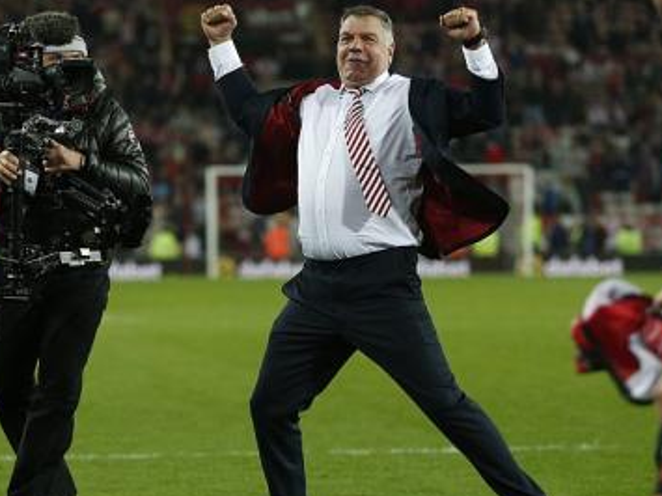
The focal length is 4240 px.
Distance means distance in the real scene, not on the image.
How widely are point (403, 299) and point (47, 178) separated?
179 centimetres

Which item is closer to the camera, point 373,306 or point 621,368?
point 621,368

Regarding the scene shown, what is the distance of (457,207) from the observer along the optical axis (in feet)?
57.8

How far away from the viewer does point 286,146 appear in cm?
1822

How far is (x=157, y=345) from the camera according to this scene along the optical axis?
4252 cm

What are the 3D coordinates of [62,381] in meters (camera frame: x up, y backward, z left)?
(-0.58, -18.33, 1.16)

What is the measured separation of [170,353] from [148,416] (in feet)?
35.6

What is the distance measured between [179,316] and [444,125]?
33989 mm

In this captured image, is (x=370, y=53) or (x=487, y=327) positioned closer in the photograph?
(x=370, y=53)

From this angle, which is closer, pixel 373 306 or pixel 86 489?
pixel 373 306

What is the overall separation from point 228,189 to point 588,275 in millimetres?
7372

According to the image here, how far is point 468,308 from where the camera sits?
5382cm

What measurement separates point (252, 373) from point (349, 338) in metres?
19.0

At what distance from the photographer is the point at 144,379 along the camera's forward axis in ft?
117

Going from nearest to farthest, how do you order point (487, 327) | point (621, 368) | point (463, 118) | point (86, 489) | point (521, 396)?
point (621, 368) → point (463, 118) → point (86, 489) → point (521, 396) → point (487, 327)

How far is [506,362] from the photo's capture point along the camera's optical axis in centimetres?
3835

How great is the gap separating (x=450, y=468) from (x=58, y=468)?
5.50 m

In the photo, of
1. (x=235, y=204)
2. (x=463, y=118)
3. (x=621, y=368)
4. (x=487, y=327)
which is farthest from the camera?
(x=235, y=204)

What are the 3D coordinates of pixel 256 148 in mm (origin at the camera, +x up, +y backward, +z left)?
(431, -18298, 322)

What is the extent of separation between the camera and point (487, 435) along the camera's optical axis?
56.4 feet

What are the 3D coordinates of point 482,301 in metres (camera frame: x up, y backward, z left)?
(-0.72, -57.32, -2.04)

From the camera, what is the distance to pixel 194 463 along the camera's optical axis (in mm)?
24567

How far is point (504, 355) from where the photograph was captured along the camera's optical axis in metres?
39.9
